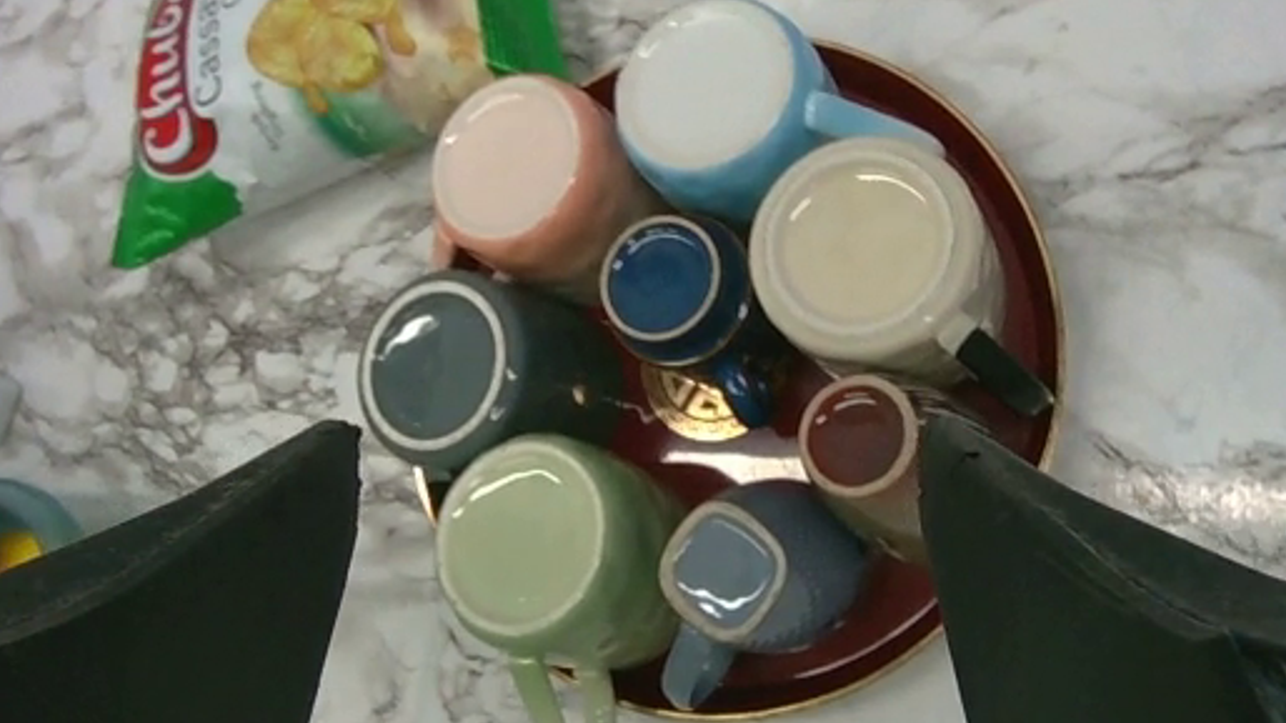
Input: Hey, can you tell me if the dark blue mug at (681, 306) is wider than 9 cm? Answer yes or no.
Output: No
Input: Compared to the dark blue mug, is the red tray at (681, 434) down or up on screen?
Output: down
